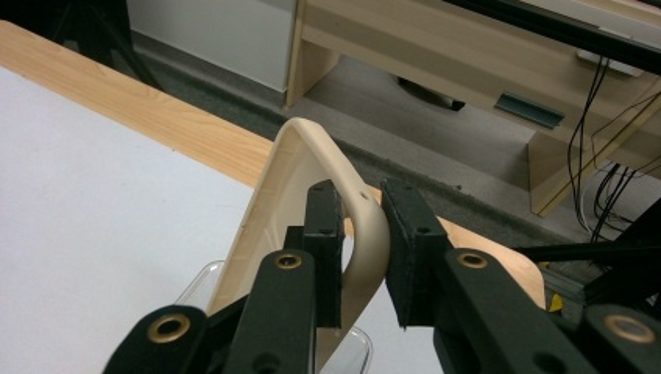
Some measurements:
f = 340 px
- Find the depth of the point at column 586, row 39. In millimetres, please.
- 707 mm
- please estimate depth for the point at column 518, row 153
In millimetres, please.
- 1715 mm
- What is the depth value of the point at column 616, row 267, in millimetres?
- 1030 mm
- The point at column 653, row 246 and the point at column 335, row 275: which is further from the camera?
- the point at column 653, row 246
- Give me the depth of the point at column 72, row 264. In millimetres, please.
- 242 mm
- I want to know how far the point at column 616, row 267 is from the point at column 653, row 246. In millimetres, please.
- 155 mm
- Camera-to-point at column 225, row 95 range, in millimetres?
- 1554 mm
